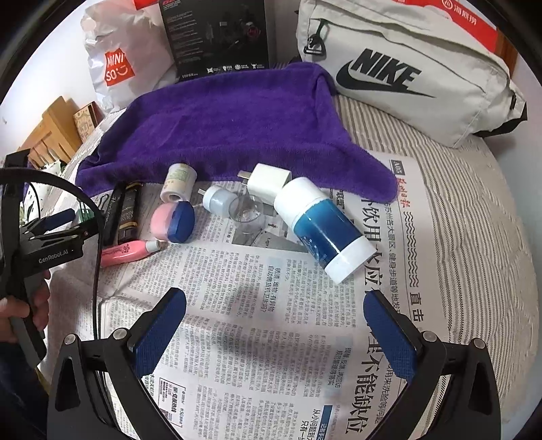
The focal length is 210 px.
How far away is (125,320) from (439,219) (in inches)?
11.74

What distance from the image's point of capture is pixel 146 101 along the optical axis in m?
0.274

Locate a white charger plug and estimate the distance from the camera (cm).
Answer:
(267, 179), 15.8 cm

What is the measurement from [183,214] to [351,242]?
5.02 inches

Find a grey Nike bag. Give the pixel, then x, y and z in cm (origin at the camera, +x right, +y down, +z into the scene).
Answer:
(406, 74), at (16.9, -20.1, 17.1)

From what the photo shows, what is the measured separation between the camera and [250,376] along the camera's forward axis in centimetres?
11.2

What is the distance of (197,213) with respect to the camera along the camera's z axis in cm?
17.9

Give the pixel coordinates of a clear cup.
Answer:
[247,213]

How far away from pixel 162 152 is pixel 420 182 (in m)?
0.256

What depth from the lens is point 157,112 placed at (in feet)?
0.918

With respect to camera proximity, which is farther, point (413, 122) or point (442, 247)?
point (413, 122)

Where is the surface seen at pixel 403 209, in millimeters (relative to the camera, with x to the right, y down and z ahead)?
(115, -19, 162)

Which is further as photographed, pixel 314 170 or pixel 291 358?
pixel 314 170

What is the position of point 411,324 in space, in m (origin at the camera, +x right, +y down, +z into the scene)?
(0.058, 0.040, 0.069)

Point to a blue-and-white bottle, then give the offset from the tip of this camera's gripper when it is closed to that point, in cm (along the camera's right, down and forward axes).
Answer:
(322, 226), offset (2.8, -3.9, 0.0)

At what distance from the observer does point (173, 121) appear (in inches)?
10.11

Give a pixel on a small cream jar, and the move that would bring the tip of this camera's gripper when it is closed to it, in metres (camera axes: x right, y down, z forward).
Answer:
(178,180), offset (-0.086, -0.080, 0.036)

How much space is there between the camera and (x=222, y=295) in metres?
0.141

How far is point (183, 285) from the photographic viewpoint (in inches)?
5.75

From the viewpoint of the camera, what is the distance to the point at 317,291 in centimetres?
13.9

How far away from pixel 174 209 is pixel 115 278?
0.301ft

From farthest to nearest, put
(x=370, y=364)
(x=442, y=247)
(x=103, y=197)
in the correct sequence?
1. (x=103, y=197)
2. (x=442, y=247)
3. (x=370, y=364)
